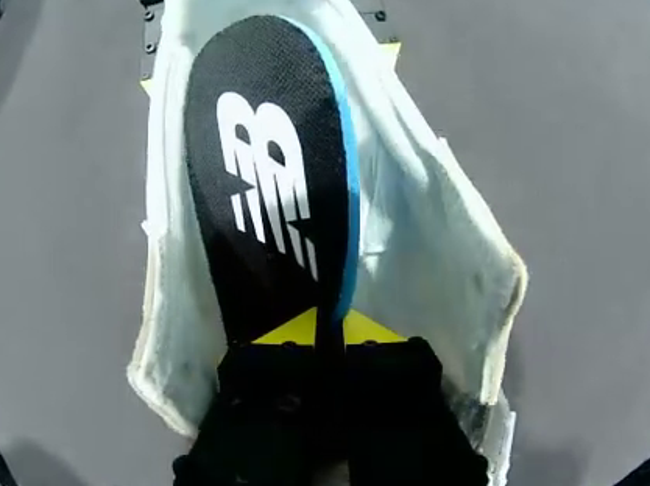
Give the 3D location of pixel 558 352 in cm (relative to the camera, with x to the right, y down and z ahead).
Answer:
(13.9, 7.3, 15.6)

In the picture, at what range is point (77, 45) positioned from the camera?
0.182 meters

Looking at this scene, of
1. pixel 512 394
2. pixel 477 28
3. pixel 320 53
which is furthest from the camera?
pixel 477 28

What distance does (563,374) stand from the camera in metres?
0.154

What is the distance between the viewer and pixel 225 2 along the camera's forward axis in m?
0.080

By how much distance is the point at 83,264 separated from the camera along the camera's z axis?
0.539 ft

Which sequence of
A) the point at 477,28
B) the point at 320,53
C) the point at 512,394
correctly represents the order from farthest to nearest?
the point at 477,28 → the point at 512,394 → the point at 320,53

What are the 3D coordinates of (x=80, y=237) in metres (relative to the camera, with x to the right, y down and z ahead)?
(-0.152, 0.003, 0.166)

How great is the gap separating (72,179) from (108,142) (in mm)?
37

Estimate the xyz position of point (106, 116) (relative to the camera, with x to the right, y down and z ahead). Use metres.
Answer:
(-0.148, -0.079, 0.174)

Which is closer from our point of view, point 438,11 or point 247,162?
point 247,162

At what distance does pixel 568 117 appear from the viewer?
0.171 m

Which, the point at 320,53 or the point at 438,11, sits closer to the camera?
the point at 320,53

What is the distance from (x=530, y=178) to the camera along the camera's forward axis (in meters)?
0.167

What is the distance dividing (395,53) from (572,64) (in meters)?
0.172

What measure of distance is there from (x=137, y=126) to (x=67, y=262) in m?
0.099

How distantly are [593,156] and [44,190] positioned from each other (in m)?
0.385

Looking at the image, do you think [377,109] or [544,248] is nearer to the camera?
[377,109]

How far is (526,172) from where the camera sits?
0.550 ft

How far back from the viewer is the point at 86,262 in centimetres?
16.5

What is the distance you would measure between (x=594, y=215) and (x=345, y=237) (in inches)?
7.23

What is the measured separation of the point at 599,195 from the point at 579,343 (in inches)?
3.89

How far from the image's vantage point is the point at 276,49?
0.082 m
